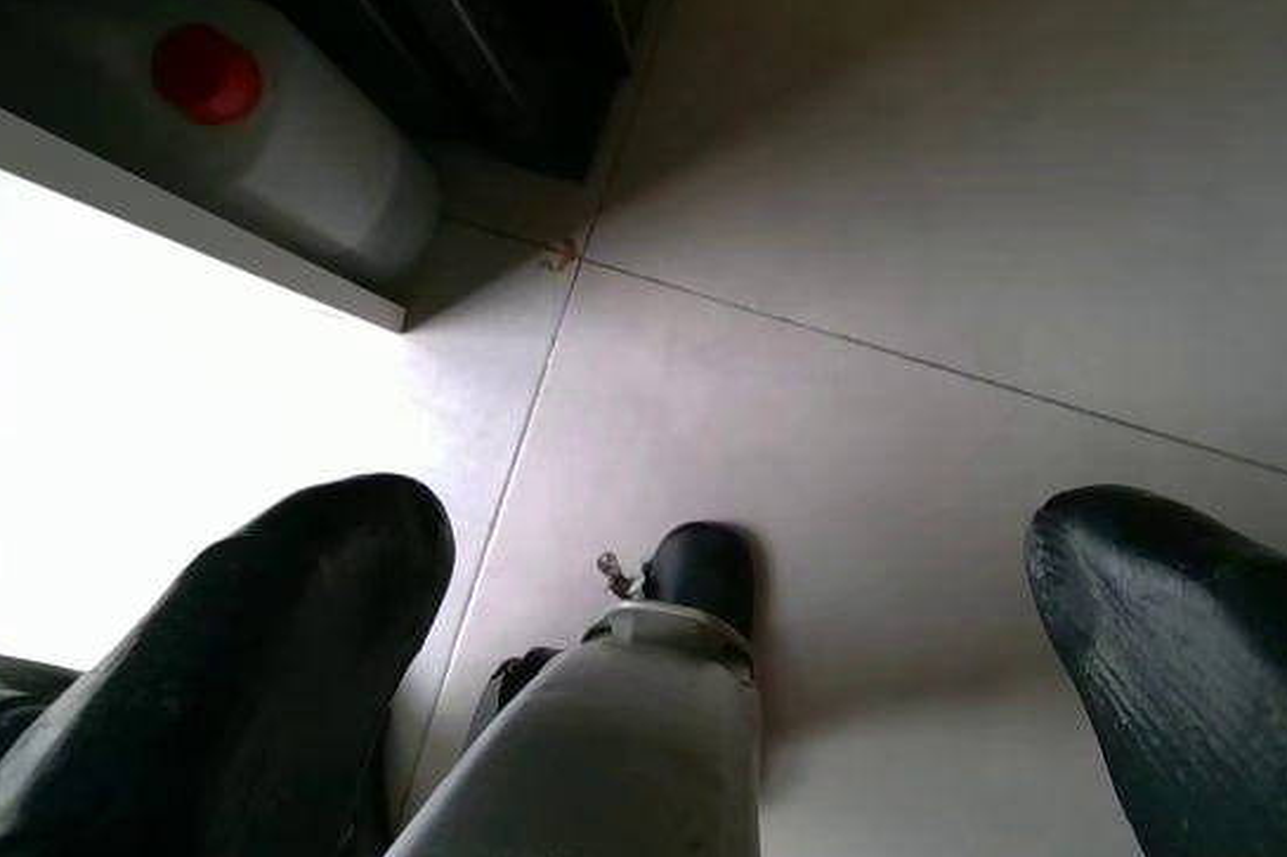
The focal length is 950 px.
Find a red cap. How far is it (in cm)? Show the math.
Pixel: (190, 97)
Endpoints: (180, 112), (233, 39)
Size in the image = sqrt((233 - 180)^2 + (112 - 39)^2) = 90 px
Physical size: about 4.2 cm
Depth = focal length * physical size / size in the image = 950 * 4.2 / 90 = 44.3 cm
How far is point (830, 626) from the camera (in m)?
0.615
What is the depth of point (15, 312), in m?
0.706
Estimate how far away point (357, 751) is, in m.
0.087
